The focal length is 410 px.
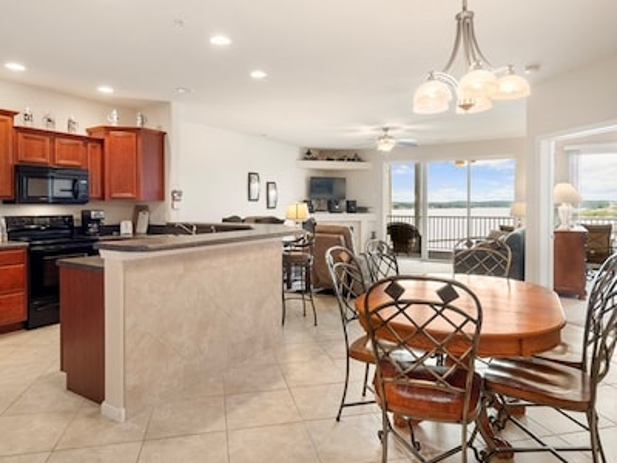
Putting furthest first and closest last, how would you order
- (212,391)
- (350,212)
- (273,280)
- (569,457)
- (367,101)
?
(350,212) > (367,101) > (273,280) > (212,391) > (569,457)

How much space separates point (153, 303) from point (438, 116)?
5.32 m

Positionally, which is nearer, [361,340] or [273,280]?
[361,340]

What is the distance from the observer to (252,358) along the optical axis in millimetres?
3355

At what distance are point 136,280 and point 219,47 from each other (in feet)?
7.20

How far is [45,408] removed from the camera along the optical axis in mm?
2548

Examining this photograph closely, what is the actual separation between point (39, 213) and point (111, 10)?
9.67 feet

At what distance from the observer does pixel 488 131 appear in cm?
771

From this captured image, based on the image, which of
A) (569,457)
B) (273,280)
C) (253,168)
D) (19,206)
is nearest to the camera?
(569,457)

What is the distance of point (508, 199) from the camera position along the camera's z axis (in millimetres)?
8923

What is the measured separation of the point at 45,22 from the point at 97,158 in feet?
7.55

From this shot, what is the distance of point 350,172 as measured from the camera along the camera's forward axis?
10478mm

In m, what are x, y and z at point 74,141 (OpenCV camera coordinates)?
(-2.83, -1.10, 4.78)

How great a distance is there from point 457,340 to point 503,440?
886 mm

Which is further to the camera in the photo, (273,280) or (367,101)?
(367,101)

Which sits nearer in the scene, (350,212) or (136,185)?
(136,185)

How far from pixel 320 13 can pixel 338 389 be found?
2.67 metres

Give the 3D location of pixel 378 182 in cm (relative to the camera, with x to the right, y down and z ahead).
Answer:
(173, -122, 1009)

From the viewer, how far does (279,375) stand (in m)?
3.08

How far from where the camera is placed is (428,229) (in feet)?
32.2

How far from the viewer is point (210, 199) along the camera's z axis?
6.86 metres

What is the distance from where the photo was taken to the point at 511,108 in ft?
19.0

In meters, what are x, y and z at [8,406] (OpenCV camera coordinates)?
(-1.90, 1.11, 2.56)
